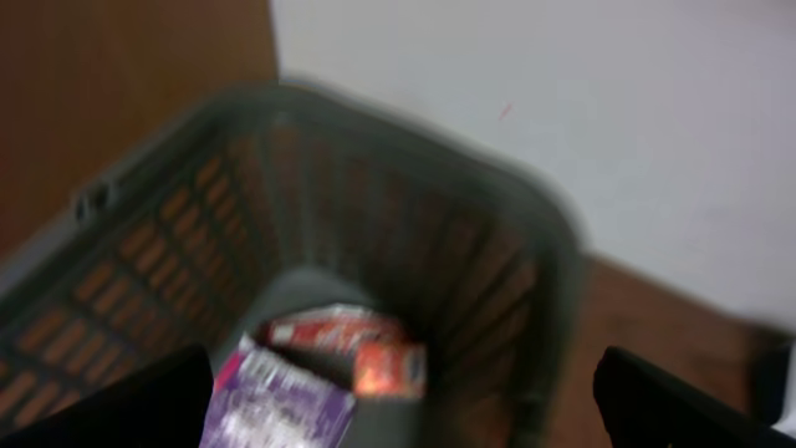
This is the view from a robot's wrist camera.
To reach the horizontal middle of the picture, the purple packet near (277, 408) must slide right.
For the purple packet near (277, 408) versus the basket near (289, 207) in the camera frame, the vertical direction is down.
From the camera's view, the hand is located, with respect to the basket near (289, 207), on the right.
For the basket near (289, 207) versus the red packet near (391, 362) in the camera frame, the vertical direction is up.
